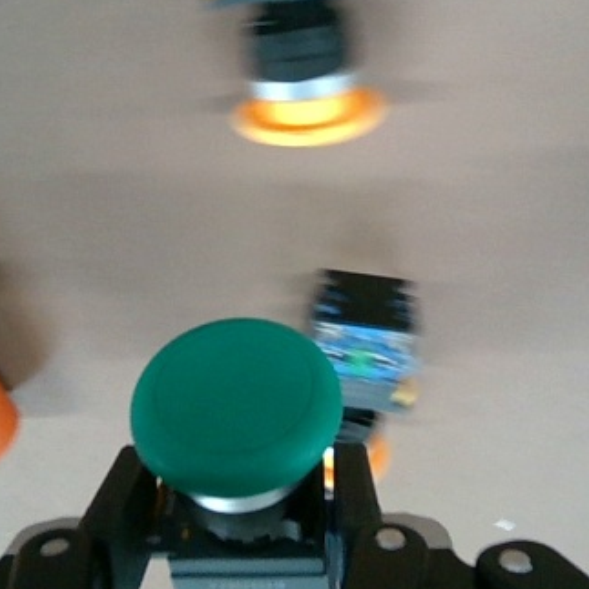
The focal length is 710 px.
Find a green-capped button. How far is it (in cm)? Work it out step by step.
Location: (236, 413)
Edge pixels: (132, 409), (341, 409)
Apparent size = 341 - 132 = 209 px
Real size ≈ 3.7 cm
Depth = focal length × real size / apparent size = 710 × 3.7 / 209 = 12.6 cm
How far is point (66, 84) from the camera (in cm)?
21.9
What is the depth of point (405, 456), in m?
0.31
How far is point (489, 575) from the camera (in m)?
0.11
